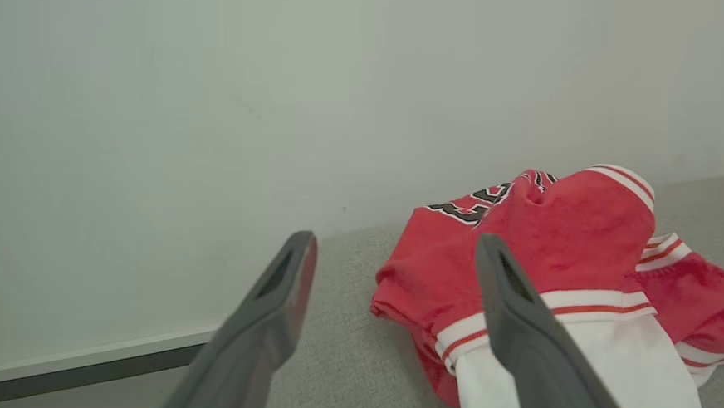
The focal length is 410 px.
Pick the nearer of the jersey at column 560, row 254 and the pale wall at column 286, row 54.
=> Looks like the jersey.
